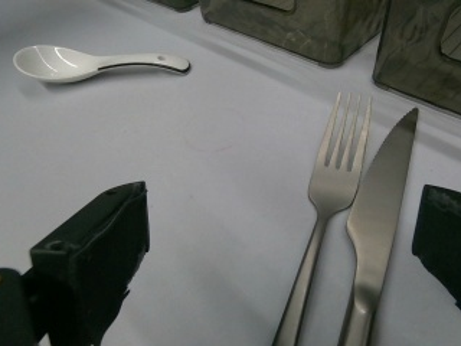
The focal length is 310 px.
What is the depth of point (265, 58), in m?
0.237
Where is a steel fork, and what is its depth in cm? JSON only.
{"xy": [334, 179], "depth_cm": 15.9}
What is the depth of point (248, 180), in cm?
16.7
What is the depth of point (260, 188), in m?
0.163
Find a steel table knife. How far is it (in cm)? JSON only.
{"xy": [375, 209], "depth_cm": 14.5}
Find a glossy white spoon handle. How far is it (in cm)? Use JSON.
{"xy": [164, 61], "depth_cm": 23.6}
